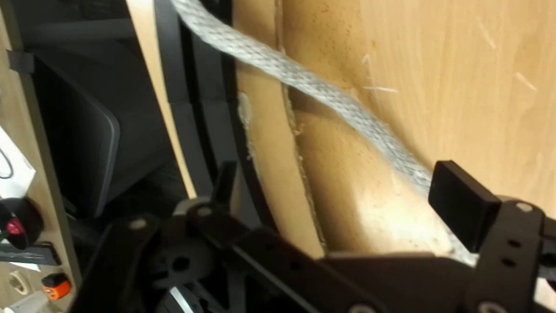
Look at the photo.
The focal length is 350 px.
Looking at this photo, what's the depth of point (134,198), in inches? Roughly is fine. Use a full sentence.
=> Point (134,198) lies at roughly 80 inches from the camera.
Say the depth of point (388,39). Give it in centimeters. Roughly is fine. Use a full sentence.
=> The range from the camera to point (388,39) is 28 centimeters.
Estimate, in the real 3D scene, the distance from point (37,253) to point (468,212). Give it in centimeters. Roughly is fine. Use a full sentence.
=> The real-world distance between point (37,253) and point (468,212) is approximately 130 centimeters.
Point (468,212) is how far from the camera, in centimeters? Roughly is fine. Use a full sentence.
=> The camera sees point (468,212) at a depth of 13 centimeters.
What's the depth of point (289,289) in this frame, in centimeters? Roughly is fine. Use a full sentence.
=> In this image, the depth of point (289,289) is roughly 8 centimeters.
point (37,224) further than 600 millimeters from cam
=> yes
